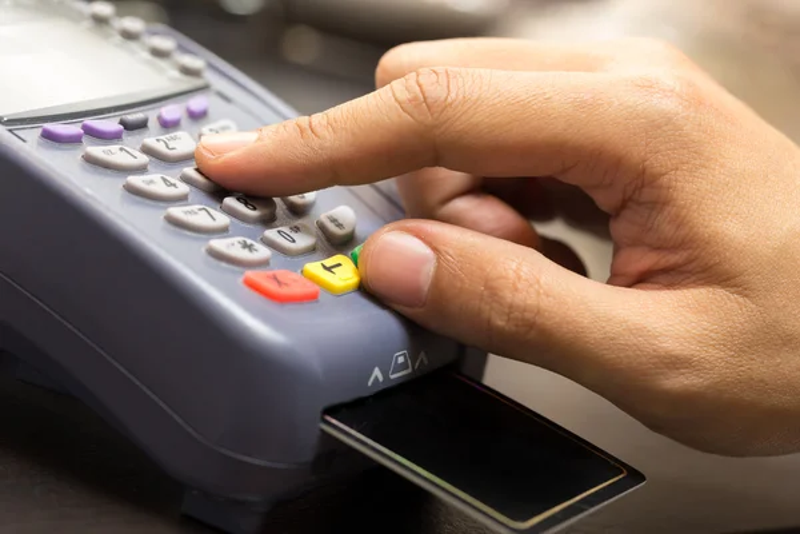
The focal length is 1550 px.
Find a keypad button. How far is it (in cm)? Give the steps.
Position in the image: (282, 286)
Endpoints: (244, 278), (319, 293)
Span in the image = √((319 − 244)² + (293 − 278)²) = 76 px
Physical span ≈ 1.5 cm
Distance = focal length × physical span / span in the image = 1550 × 1.5 / 76 = 30.6 cm
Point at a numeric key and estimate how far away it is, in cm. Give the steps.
Position in the image: (116, 158)
Endpoints: (84, 154), (148, 163)
Span in the image = √((148 − 84)² + (163 − 154)²) = 65 px
Physical span ≈ 1.4 cm
Distance = focal length × physical span / span in the image = 1550 × 1.4 / 65 = 33.4 cm
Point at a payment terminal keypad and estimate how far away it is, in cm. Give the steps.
Position in the image: (215, 206)
Endpoints: (55, 123), (359, 283)
Span in the image = √((359 − 55)² + (283 − 123)²) = 344 px
Physical span ≈ 7.4 cm
Distance = focal length × physical span / span in the image = 1550 × 7.4 / 344 = 33.3 cm
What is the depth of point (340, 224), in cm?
35.1
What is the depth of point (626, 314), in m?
0.323
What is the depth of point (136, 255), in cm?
30.4
